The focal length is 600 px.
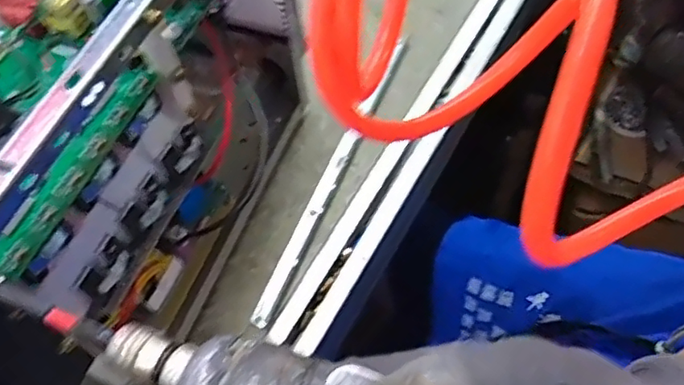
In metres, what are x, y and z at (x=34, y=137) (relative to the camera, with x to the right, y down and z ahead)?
(-0.140, -0.025, 0.274)

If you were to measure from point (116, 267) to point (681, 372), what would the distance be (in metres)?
0.302

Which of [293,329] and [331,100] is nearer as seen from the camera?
[331,100]

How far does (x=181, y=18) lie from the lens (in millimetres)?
364

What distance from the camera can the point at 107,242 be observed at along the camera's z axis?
0.362 meters

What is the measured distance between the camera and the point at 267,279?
1.577ft

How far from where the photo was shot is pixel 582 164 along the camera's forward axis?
0.968 m

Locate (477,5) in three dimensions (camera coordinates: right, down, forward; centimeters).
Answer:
(14.5, -20.1, 64.6)

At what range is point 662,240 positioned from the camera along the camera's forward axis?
971 mm

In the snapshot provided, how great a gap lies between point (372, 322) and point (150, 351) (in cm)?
44.2

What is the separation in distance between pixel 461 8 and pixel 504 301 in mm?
310

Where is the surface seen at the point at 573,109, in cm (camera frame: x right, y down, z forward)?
(5.7, -2.1, 14.9)

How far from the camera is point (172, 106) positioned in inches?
14.90

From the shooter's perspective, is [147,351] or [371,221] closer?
[147,351]

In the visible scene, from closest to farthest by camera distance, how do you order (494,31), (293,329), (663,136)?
(293,329), (494,31), (663,136)

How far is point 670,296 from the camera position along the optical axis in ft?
1.586

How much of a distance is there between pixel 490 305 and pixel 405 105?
205mm

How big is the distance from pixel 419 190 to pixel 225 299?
18.2 cm

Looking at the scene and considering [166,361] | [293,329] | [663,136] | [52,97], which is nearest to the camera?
[166,361]

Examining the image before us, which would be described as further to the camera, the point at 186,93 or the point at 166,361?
the point at 186,93

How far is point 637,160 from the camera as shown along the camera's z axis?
96.7 centimetres

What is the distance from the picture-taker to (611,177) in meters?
0.944

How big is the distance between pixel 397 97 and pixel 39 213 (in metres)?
0.352
